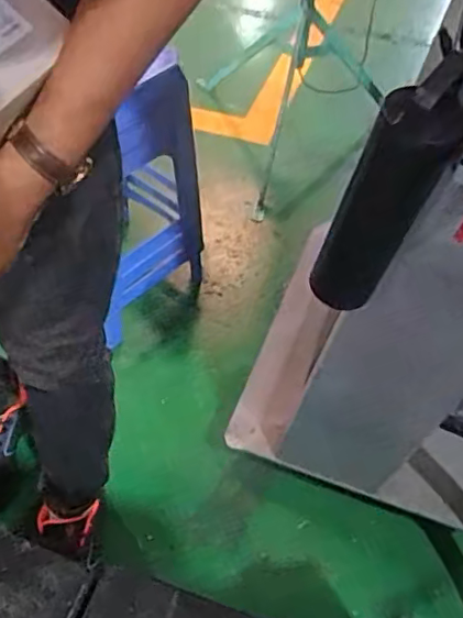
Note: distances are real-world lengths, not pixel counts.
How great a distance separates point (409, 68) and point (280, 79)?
0.689 m

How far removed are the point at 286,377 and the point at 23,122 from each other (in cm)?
83.3

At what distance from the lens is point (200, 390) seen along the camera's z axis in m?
1.351

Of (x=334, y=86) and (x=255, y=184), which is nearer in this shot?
(x=255, y=184)

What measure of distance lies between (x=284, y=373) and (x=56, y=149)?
83.0 cm

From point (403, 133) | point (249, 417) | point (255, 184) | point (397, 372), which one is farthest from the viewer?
point (255, 184)

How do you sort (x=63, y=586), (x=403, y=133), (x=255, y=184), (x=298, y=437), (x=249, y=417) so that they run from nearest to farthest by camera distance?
(x=63, y=586)
(x=403, y=133)
(x=298, y=437)
(x=249, y=417)
(x=255, y=184)

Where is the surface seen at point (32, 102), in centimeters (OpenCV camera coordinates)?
(-14.5, -14.7, 45.8)

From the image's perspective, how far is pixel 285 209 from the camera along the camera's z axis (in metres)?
1.910

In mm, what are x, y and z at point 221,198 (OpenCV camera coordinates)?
(-34, -307, 1829)

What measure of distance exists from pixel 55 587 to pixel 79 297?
48.0 cm

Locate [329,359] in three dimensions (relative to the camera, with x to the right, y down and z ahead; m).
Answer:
(0.129, 0.070, 0.857)

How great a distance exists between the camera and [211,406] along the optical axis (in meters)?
1.325

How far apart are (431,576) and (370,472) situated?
0.297 meters

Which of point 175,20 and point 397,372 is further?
point 397,372

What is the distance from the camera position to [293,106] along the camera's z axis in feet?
7.087

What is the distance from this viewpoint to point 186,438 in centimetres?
129.1

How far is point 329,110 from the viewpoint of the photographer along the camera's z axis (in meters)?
2.147

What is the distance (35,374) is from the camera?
72.3 centimetres

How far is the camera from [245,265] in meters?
1.683

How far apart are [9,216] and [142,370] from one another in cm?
95.6

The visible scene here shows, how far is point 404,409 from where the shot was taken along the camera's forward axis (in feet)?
2.837

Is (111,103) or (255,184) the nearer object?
(111,103)
